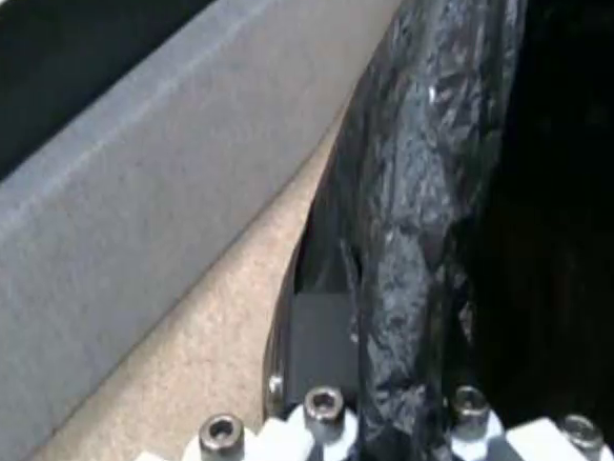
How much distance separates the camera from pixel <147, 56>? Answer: 475 millimeters
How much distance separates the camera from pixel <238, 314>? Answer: 530 millimeters
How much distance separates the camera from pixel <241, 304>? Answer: 537 millimeters
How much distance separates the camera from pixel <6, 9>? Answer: 360 millimeters
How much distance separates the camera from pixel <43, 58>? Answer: 393 millimeters
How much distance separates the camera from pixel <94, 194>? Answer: 430 millimeters
